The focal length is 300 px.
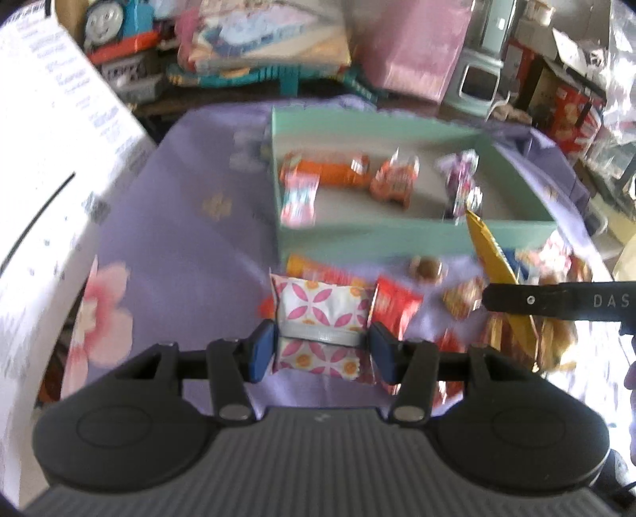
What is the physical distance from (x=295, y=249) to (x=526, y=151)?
0.637m

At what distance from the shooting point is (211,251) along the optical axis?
0.942ft

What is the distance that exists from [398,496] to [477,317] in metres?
0.283

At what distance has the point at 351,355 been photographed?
0.138 metres

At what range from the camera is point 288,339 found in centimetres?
14.1

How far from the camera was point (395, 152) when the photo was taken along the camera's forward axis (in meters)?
0.451

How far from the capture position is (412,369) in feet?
0.263

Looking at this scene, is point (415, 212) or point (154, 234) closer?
point (154, 234)

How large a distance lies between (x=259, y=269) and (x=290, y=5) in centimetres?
56.8

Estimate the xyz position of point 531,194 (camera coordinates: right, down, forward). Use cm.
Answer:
(32.5, -9.3, 36.4)

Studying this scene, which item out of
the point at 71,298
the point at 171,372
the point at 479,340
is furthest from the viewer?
the point at 71,298

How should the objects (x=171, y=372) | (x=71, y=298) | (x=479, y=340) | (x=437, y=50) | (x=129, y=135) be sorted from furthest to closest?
1. (x=437, y=50)
2. (x=129, y=135)
3. (x=71, y=298)
4. (x=479, y=340)
5. (x=171, y=372)

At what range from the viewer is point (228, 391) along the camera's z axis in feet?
0.224

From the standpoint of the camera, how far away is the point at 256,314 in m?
0.252

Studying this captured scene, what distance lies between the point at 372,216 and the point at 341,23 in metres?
0.464

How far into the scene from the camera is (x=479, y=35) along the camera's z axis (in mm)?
489

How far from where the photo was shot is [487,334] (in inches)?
9.90

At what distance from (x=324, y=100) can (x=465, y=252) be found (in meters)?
0.394

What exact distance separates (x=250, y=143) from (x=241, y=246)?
210 millimetres

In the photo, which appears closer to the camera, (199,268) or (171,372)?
(171,372)

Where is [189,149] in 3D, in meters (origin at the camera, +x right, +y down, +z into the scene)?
(-0.201, -0.162, 0.403)

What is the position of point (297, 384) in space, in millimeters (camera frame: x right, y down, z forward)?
(-18, 102, 218)

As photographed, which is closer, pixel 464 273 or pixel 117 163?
pixel 464 273
